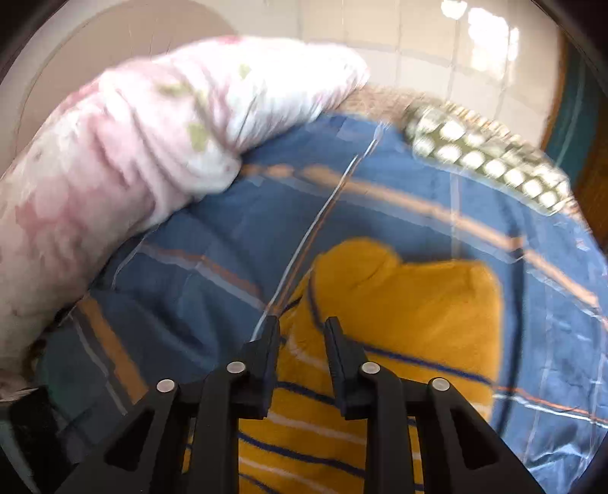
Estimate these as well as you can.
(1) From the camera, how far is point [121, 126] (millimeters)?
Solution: 158 millimeters
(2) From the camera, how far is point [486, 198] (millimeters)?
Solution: 314 millimeters
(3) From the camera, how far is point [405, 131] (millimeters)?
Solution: 395 millimeters
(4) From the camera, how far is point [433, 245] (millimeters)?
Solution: 258 millimeters
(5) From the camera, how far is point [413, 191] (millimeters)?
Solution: 321 millimeters
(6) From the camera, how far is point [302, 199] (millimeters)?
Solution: 307 millimeters
